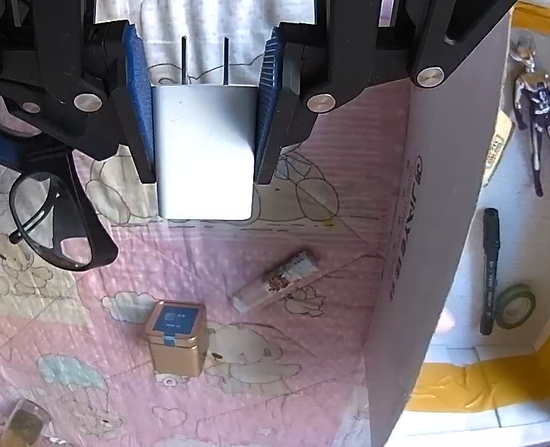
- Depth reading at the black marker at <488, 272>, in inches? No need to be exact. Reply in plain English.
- The black marker at <488, 272> sits about 11 inches away.
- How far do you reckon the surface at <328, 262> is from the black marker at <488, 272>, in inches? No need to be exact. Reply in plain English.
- I'd say 6 inches.
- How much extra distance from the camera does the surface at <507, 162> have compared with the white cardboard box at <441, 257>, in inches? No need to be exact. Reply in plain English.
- Looks like 3 inches.
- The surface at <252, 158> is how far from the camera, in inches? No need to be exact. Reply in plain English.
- The surface at <252, 158> sits about 4 inches away.
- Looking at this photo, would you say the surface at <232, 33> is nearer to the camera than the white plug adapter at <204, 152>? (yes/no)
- no
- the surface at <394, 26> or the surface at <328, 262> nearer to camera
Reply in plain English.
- That's the surface at <394, 26>.
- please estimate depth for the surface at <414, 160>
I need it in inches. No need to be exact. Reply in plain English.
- Somewhere near 9 inches.
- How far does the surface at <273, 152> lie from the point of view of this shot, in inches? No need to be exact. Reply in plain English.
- 4 inches or so.
